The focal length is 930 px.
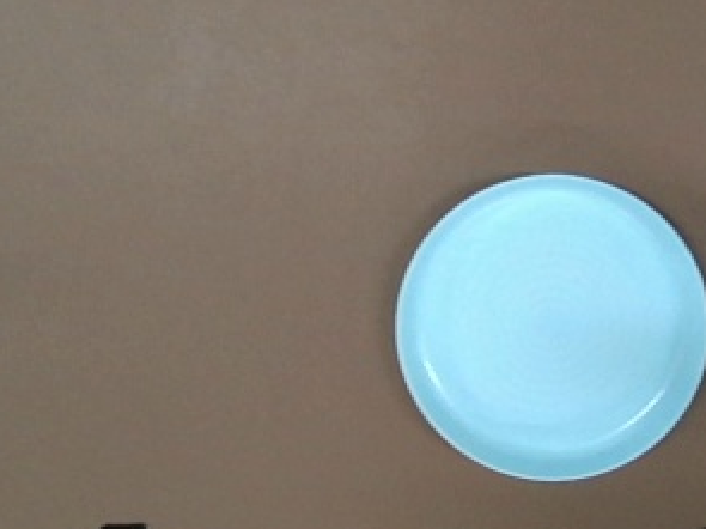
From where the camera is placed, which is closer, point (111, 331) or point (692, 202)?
point (692, 202)

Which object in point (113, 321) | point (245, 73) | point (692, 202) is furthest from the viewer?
point (113, 321)

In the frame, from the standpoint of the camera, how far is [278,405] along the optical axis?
1.974 ft

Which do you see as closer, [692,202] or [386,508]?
[692,202]

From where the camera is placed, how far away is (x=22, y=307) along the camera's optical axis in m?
0.623

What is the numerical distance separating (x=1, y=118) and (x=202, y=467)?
0.253m

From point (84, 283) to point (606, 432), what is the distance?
340 millimetres

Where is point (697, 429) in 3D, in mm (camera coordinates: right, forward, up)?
(213, 556, -103)

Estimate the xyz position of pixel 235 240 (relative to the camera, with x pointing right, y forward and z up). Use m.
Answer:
(-0.071, 0.592, 0.015)

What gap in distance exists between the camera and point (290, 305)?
1.939 ft

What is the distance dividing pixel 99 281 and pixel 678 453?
0.379 metres

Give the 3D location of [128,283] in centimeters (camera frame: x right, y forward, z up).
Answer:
(-13.9, 60.8, -1.1)

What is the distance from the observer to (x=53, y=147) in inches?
23.80

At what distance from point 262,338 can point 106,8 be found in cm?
22.4

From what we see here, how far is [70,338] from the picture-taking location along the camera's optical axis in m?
0.620

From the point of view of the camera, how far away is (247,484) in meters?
0.613

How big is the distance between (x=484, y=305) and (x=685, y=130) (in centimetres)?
16.1

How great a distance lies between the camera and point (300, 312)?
0.591 m

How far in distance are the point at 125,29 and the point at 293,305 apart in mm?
197

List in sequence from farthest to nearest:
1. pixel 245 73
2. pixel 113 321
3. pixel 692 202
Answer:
pixel 113 321
pixel 245 73
pixel 692 202

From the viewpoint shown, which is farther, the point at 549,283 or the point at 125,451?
the point at 125,451

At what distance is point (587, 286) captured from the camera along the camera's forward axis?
54.9 centimetres

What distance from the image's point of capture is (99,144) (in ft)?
1.965
